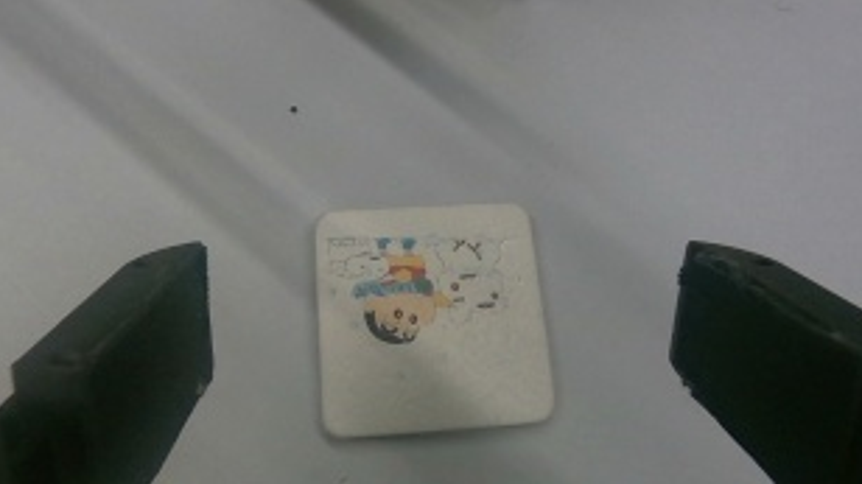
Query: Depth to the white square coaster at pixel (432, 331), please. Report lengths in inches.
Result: 6.2 in
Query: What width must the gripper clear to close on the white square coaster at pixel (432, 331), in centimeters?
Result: 5.8 cm
